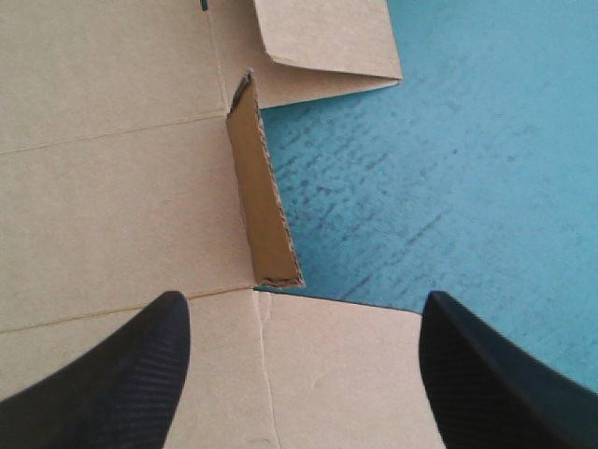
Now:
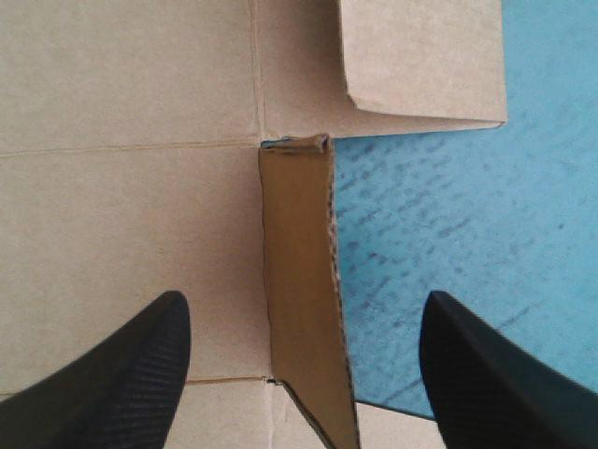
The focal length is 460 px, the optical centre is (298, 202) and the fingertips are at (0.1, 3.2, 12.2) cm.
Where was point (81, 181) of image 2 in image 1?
[101, 157]
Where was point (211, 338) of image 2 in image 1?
[208, 261]
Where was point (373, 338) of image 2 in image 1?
[328, 250]
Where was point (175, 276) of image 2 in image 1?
[177, 218]
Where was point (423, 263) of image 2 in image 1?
[358, 190]
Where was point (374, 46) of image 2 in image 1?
[282, 23]
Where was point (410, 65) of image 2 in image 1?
[312, 36]
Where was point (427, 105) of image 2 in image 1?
[328, 62]
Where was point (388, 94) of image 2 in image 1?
[297, 55]
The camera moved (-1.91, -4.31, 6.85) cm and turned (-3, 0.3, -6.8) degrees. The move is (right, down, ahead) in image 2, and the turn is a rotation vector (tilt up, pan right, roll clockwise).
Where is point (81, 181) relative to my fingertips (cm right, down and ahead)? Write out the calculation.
In image 1: (101, 157)
Lens distortion: small
Corrected for the turn = (101, 157) rotated by (3, -0.3, 6.8) degrees = (105, 109)
Parallax in y = 109 - 181 = -72 px
Pixels from centre = 109 - 202 = -93 px
Depth = (focal length * move down - pixels from centre * move ahead) / parallax = (460 * (-4.31) - (-93) * 6.85) / (-72) = (-1982.6 - (-637.05)) / (-72) = -1345.55 / (-72) = 18.7 cm
Right of the camera = (x - centre x) * depth / focal length = (81 - 298) * 18.7 / 460 = -8.8 cm
Down from the camera = (y - centre y) * depth / focal length = (181 - 202) * 18.7 / 460 = -0.9 cm
From the fingertips = (right, down, depth) - fingertips = (-8.8, -0.9, 18.7) - (0.1, 3.2, 12.2) = (-8.9, -4.1, 6.5) cm
Between the fingers? no
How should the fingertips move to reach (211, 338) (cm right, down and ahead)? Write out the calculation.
In image 1: (208, 261)
Lens distortion: small
Corrected for the turn = (208, 261) rotated by (3, -0.3, 6.8) degrees = (201, 226)
Parallax in y = 226 - 338 = -112 px
Pixels from centre = 226 - 202 = 24 px
Depth = (focal length * move down - pixels from centre * move ahead) / parallax = (460 * (-4.31) - 24 * 6.85) / (-112) = (-1982.6 - 164.4) / (-112) = -2147 / (-112) = 19.2 cm
Right of the camera = (x - centre x) * depth / focal length = (211 - 298) * 19.2 / 460 = -3.6 cm
Down from the camera = (y - centre y) * depth / focal length = (338 - 202) * 19.2 / 460 = 5.7 cm
From the fingertips = (right, down, depth) - fingertips = (-3.6, 5.7, 19.2) - (0.1, 3.2, 12.2) = (-3.7, 2.5, 7.0) cm
Between the fingers? no
